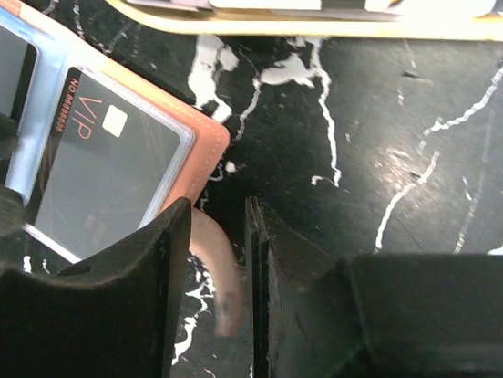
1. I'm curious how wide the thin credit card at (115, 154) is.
approximately 5.6 centimeters
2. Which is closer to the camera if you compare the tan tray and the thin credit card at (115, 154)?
the tan tray
